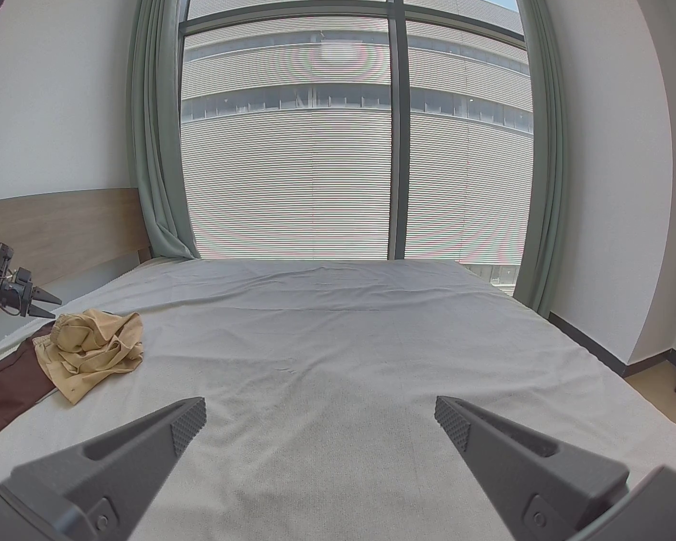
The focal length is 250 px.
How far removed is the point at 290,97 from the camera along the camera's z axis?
1302mm

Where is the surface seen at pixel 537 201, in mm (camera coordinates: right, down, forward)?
(1279, -436, 1314)

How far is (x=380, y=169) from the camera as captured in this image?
1.478 m

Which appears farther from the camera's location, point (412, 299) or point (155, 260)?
point (155, 260)

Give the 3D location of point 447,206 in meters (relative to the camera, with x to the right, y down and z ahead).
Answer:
(0.676, -0.395, 1.446)

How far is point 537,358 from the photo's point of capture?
0.522m

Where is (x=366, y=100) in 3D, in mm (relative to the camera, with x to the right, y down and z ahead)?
(186, -1044, 1351)

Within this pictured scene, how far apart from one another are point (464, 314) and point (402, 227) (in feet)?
2.582

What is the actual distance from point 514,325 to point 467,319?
16.1 centimetres

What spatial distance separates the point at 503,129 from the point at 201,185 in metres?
1.971

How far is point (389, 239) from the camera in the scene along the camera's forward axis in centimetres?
155.5

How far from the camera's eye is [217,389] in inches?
17.18

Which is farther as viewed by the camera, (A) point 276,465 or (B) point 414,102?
(B) point 414,102

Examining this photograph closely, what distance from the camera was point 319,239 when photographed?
1.555 m

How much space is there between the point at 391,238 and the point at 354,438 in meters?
1.308

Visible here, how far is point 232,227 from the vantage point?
1.466m

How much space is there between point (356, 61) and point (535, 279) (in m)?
1.807

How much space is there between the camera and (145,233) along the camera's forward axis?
4.356 feet

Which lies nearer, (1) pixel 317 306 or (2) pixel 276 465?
(2) pixel 276 465

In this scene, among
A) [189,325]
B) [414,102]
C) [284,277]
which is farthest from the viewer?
[414,102]

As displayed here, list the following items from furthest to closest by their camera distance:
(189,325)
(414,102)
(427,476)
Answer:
1. (414,102)
2. (189,325)
3. (427,476)

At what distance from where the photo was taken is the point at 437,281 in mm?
1104

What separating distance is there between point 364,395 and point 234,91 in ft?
5.604
